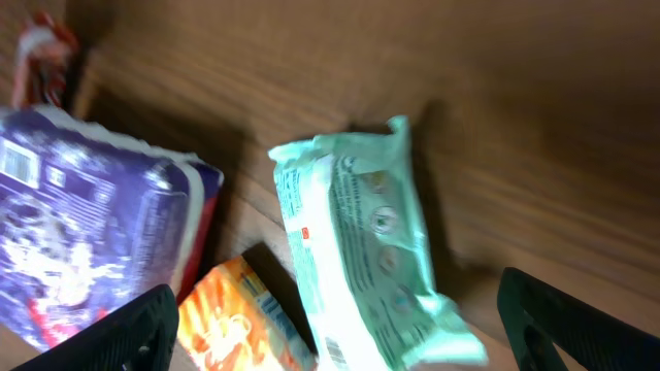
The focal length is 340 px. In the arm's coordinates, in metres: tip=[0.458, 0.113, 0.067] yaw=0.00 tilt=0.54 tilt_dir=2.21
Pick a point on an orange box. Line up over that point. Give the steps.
Orange box: pixel (237, 335)
Going straight down, the gripper lands at: (362, 270)
Gap right in the picture ≈ -0.066 m
Gap up in the picture ≈ -0.042 m
Picture right, in the arm's axes = (cos(yaw), sin(yaw)) = (cos(0.00), sin(0.00)) = (1.000, 0.000)
Picture up, in the arm's axes = (-sin(yaw), cos(yaw)) = (0.000, 1.000)
Move = gap right × picture right + gap up × picture up = -0.066 × (1.000, 0.000) + (-0.042) × (0.000, 1.000) = (-0.066, -0.042) m
Target = tip + move = (0.458, 0.113) + (-0.066, -0.042) = (0.392, 0.071) m
Length of the move = √((-0.066)² + (-0.042)²) = 0.078 m
Lined up before the move (within 0.02 m)? 0.078 ≥ 0.02, so no
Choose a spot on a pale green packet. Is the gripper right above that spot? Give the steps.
Pale green packet: pixel (388, 326)
Going straight down, the gripper lands at: (362, 270)
Gap right in the picture ≈ 0.010 m
Gap up in the picture ≈ -0.023 m
Picture right, in the arm's axes = (cos(yaw), sin(yaw)) = (cos(0.00), sin(0.00)) = (1.000, 0.000)
Picture up, in the arm's axes = (-sin(yaw), cos(yaw)) = (0.000, 1.000)
Move = gap right × picture right + gap up × picture up = 0.010 × (1.000, 0.000) + (-0.023) × (0.000, 1.000) = (0.010, -0.023) m
Target = tip + move = (0.458, 0.113) + (0.010, -0.023) = (0.468, 0.090) m
Length of the move = √(0.010² + (-0.023)²) = 0.025 m
Lined up (within 0.02 m)? 0.025 ≥ 0.02, so no
